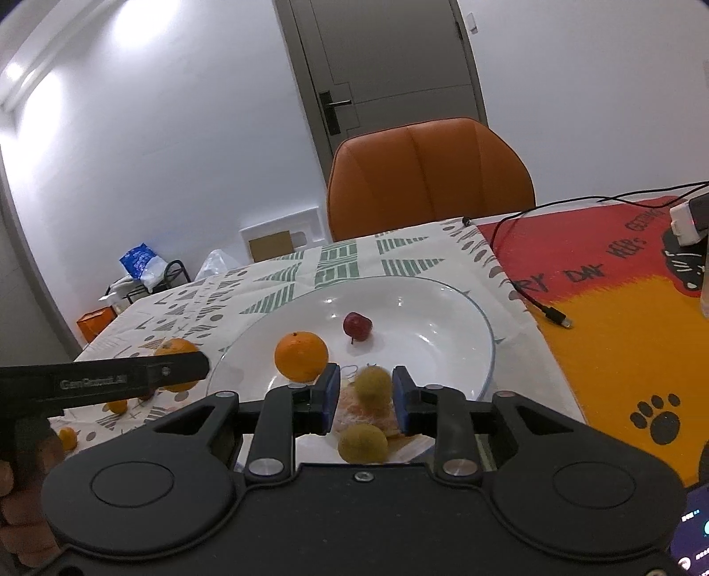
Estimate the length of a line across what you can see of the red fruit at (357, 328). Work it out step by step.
True size: about 2.5 cm
Endpoints: (343, 321), (369, 334)
Size in the image = sqrt((369 - 343)^2 + (334 - 321)^2) = 29 px
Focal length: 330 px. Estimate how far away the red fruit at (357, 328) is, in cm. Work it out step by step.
Depth = focal length * true size / size in the image = 330 * 2.5 / 29 = 28.4 cm
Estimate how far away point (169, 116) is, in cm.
144.3
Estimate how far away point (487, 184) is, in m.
0.719
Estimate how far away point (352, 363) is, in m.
0.268
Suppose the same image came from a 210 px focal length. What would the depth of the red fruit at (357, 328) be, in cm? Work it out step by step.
Depth = focal length * true size / size in the image = 210 * 2.5 / 29 = 18.1 cm
